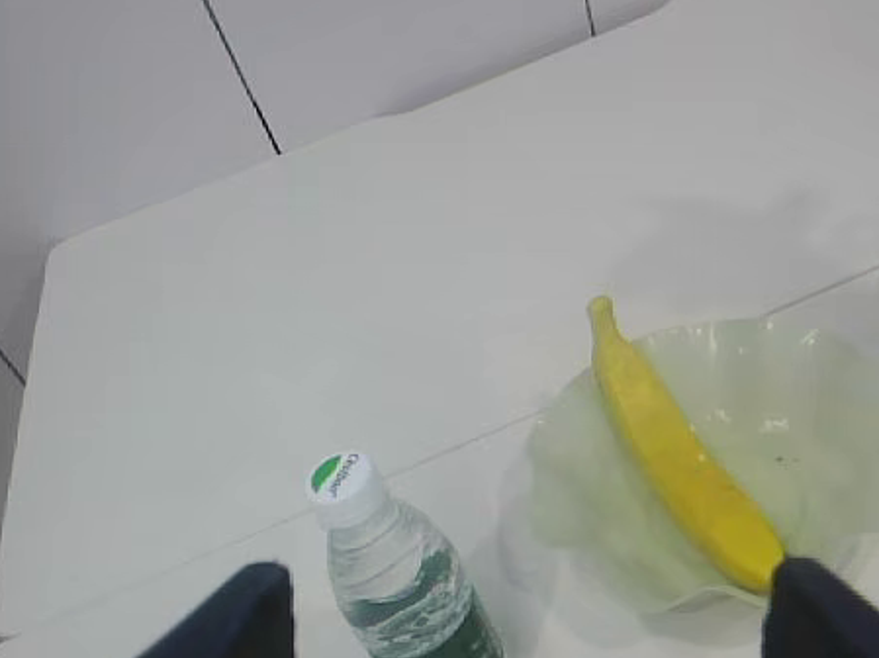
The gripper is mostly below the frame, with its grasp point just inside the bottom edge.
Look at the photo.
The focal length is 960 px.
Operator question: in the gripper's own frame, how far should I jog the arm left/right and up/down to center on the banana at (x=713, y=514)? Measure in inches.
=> Right 4.1 in, then down 7.1 in.
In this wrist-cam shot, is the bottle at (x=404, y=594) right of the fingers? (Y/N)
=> N.
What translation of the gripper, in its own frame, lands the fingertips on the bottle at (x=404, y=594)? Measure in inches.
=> Left 2.0 in, then down 6.7 in, then forward 10.3 in.
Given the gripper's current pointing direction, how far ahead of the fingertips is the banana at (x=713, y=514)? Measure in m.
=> Roughly 0.354 m.
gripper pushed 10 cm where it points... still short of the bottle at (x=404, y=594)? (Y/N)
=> Y.
